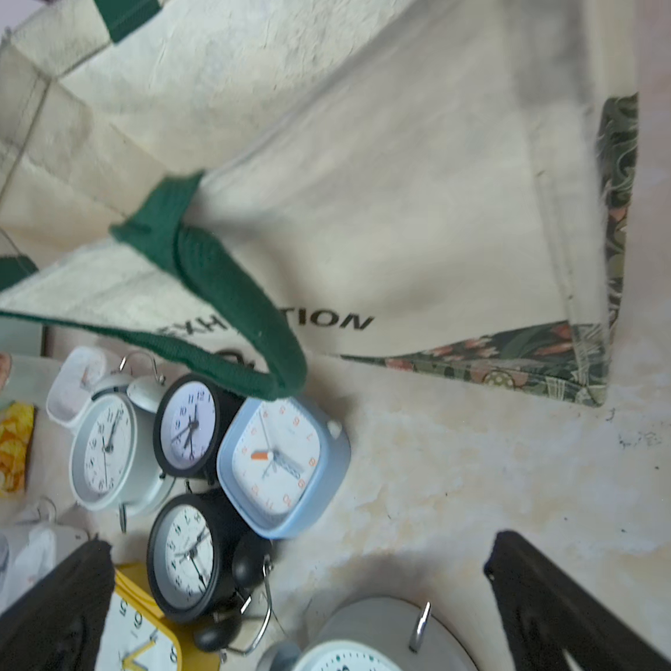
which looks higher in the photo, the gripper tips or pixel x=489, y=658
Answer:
the gripper tips
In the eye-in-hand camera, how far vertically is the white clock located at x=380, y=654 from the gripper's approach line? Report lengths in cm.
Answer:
down 14.3 centimetres
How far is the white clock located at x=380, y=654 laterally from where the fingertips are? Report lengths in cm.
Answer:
right 4.0 centimetres
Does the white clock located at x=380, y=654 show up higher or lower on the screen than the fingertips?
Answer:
lower
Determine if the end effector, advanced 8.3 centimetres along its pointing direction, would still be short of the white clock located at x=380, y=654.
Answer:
no
